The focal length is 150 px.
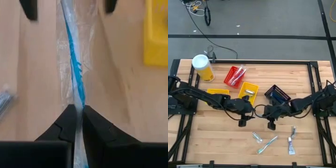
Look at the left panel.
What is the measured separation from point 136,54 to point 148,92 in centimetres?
5.6

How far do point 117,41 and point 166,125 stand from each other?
5.03 inches

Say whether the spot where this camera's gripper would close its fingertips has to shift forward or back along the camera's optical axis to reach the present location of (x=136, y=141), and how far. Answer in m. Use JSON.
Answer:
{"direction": "back", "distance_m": 0.048}

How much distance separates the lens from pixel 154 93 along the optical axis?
19.5 centimetres

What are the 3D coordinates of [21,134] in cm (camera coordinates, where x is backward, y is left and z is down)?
(-17.6, 7.6, 6.1)

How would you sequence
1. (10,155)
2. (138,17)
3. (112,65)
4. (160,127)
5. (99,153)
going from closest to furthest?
(10,155) → (99,153) → (160,127) → (112,65) → (138,17)

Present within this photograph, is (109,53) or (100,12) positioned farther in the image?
(100,12)

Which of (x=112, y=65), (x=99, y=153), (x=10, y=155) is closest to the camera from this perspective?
(x=10, y=155)

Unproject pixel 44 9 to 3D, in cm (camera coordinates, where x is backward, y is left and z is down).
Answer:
(-26.6, 7.1, -13.4)

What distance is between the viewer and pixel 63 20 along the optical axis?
0.826ft

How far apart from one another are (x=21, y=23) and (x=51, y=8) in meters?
0.06

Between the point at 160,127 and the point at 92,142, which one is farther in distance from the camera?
the point at 160,127

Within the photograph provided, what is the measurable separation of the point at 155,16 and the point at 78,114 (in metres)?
0.22

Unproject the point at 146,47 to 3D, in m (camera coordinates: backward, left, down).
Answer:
(-0.187, -0.072, -0.043)

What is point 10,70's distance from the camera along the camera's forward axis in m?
0.21

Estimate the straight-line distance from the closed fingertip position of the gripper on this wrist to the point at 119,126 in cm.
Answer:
8.7

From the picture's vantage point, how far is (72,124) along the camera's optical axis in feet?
0.25

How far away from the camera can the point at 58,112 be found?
187 millimetres

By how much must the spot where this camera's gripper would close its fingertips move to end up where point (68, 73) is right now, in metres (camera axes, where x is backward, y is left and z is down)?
(-0.100, 0.020, -0.034)

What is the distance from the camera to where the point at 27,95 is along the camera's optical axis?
0.20m

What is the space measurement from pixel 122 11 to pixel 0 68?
213mm

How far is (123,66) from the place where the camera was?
21.2 centimetres

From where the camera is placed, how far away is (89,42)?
231 mm

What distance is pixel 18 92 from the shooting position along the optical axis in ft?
0.65

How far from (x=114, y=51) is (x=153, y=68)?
0.06 m

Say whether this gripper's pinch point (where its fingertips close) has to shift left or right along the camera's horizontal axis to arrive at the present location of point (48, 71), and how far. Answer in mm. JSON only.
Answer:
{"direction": "left", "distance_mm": 49}

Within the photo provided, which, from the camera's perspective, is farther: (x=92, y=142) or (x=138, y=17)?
(x=138, y=17)
